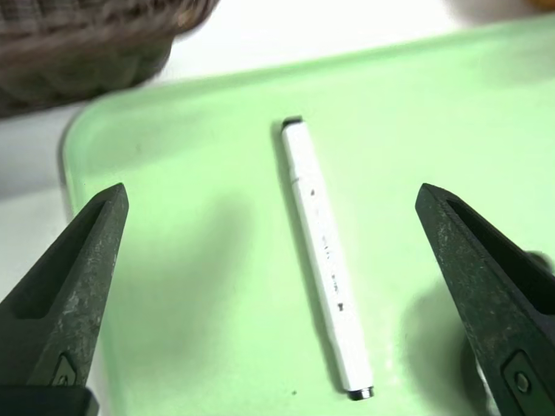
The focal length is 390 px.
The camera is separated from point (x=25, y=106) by 0.19m.
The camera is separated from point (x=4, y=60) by 0.12m.
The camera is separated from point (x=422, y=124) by 0.26m.
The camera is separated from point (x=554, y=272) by 0.25m.
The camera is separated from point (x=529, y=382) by 0.08m.
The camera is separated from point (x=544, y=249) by 0.25m.
